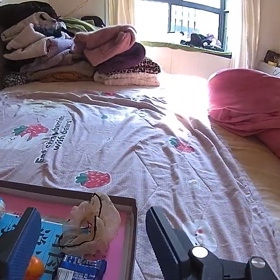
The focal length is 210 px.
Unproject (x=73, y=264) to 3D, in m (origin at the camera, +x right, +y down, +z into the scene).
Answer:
(-0.081, 0.163, 0.232)

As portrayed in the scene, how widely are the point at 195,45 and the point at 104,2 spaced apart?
4.423 ft

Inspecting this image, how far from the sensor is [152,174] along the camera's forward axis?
0.479 metres

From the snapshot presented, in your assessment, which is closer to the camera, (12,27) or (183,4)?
(12,27)

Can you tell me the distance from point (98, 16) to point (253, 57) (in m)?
2.121

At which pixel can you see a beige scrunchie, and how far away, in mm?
(94, 225), 287 mm

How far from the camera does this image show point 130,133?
2.028 feet

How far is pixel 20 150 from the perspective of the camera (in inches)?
19.48

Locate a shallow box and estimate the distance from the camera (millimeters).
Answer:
[130,246], 293 millimeters

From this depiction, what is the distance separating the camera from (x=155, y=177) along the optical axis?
0.472 metres

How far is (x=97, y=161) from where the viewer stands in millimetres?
498

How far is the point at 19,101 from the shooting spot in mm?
807

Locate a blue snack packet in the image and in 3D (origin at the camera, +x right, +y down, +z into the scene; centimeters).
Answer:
(78, 275), at (-7.1, 17.2, 22.0)

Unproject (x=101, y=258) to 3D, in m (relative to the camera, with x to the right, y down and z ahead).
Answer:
(-0.051, 0.175, 0.273)

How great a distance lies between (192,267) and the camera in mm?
75

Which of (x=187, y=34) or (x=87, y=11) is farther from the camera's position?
(x=187, y=34)

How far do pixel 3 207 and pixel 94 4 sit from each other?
270.7 centimetres

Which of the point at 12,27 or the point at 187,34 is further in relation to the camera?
the point at 187,34

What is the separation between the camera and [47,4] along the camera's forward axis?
3.881 feet

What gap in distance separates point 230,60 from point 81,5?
2.086m
